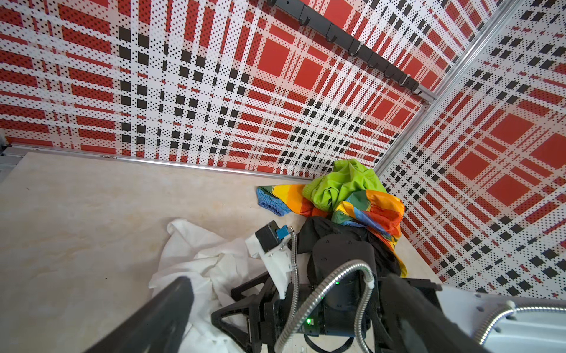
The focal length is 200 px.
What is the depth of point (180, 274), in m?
0.33
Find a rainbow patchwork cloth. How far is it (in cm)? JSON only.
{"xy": [370, 209], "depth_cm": 54.6}
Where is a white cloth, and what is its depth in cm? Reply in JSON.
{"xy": [199, 255], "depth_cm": 38.1}
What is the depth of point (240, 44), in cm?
47.5
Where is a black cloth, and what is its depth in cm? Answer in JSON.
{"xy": [319, 227], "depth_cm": 53.7}
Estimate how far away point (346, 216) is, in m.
0.55
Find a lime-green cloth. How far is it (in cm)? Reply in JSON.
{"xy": [350, 178], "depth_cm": 58.5}
